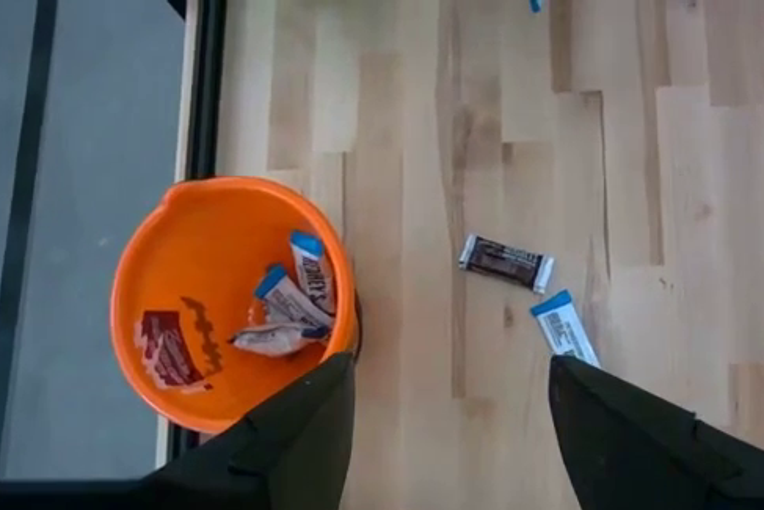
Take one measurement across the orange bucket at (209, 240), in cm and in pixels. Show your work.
True size ≈ 17.1 cm
Opposite edges: (118, 358), (330, 225)
Size in pixels = √((330 - 118)² + (358 - 225)²) = 250 px
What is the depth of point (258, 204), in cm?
36.4
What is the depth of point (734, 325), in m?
0.407
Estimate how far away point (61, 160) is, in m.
1.529
